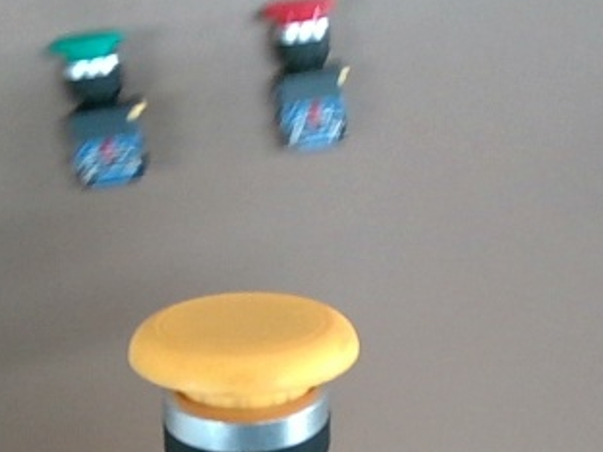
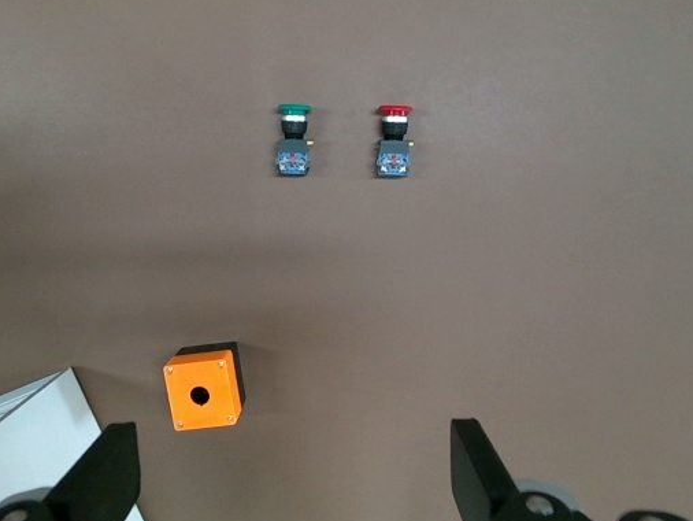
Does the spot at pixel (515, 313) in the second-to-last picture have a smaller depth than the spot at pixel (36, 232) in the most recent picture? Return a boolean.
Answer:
True
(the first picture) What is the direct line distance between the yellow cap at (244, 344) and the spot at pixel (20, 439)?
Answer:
About 39 centimetres
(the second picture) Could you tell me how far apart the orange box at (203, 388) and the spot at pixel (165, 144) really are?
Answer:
About 28 centimetres
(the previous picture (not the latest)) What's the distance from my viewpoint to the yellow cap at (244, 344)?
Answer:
About 13 centimetres
